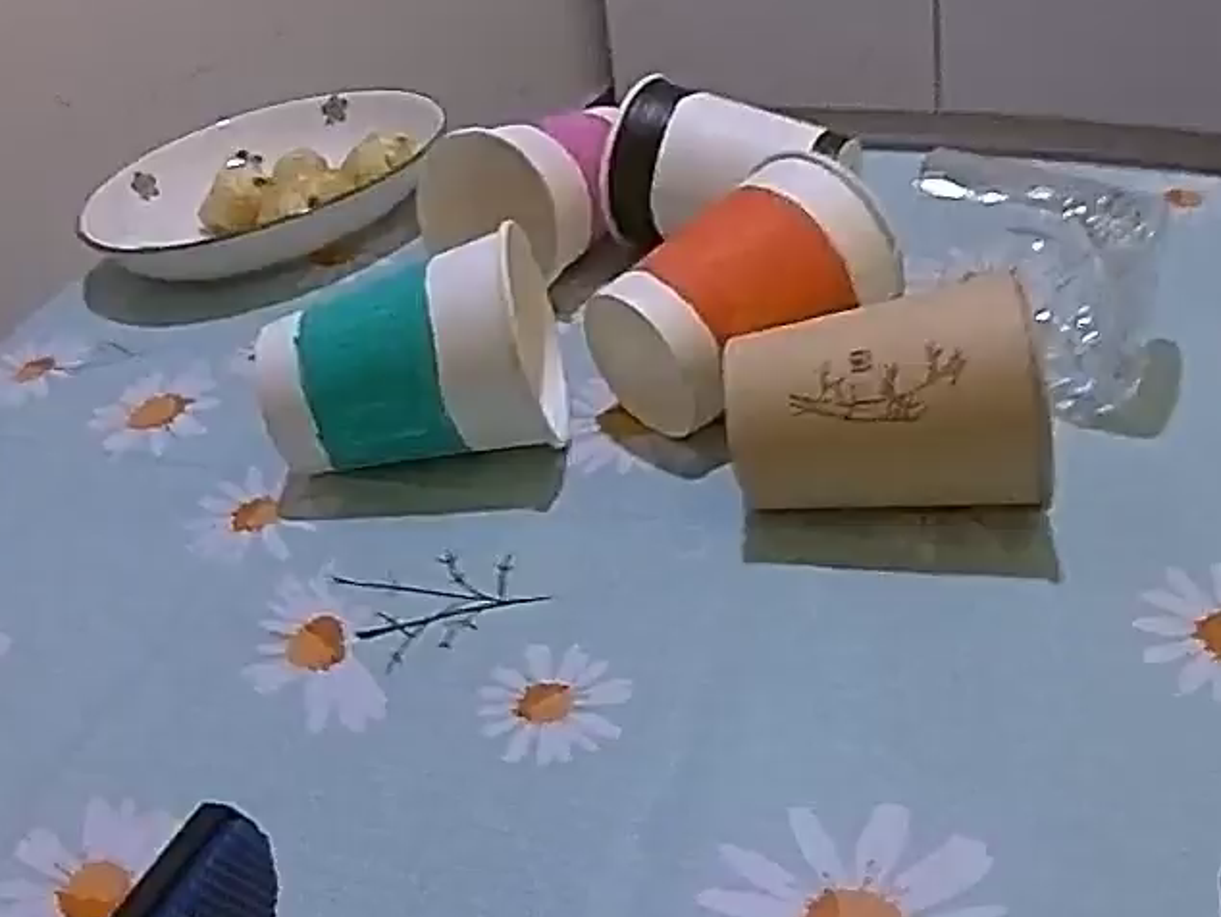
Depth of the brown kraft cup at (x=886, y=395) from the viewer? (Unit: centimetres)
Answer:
31.3 centimetres
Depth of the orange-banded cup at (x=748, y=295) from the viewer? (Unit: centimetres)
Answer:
36.8 centimetres
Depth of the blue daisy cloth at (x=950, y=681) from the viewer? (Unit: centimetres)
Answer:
29.5 centimetres
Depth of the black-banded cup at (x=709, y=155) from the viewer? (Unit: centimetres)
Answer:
45.8 centimetres
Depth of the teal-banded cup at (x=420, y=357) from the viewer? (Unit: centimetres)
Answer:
35.1 centimetres
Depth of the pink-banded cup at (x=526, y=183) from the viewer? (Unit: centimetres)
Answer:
44.4 centimetres
